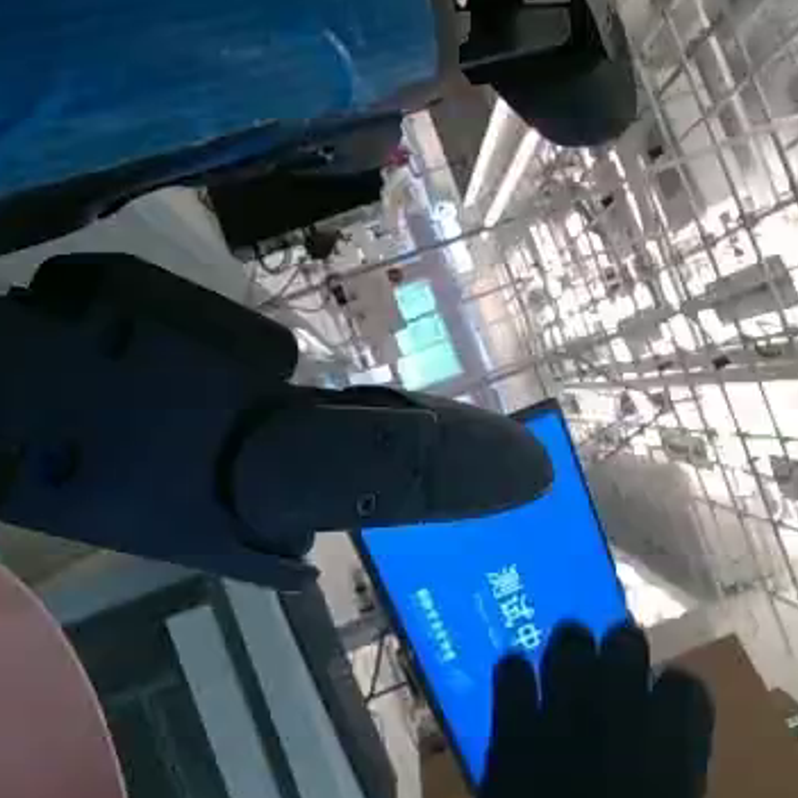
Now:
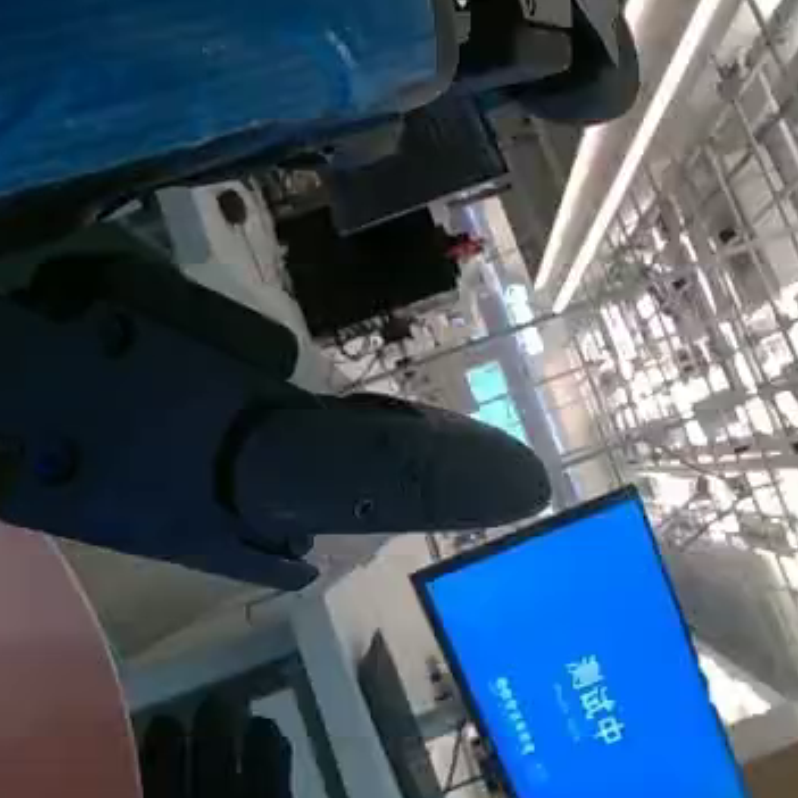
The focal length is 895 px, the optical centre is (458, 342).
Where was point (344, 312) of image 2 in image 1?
[264, 226]
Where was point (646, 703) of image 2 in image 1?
[566, 610]
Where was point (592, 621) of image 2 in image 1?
[517, 537]
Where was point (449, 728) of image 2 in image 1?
[372, 638]
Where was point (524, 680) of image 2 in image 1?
[445, 591]
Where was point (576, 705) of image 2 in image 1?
[496, 614]
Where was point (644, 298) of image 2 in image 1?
[572, 216]
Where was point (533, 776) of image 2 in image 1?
[453, 681]
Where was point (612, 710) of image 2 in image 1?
[531, 617]
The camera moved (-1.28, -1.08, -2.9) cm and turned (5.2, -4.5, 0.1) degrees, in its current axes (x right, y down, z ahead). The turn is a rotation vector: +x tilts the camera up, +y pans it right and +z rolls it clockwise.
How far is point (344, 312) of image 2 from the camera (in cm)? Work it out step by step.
Same point in image 1: (264, 226)
Lens distortion: small
Corrected for the turn = (264, 226) rotated by (-5.2, 4.5, -0.1) degrees = (338, 309)
Shift in x = 338 - 344 = -6 px, too small to triangulate
Depth ≈ 219.0 cm
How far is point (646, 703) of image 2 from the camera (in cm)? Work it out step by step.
Same point in image 1: (566, 610)
Lens distortion: small
Corrected for the turn = (566, 610) rotated by (-5.2, 4.5, -0.1) degrees = (643, 705)
Shift in x = 643 - 646 = -3 px, too small to triangulate
Depth ≈ 127.7 cm
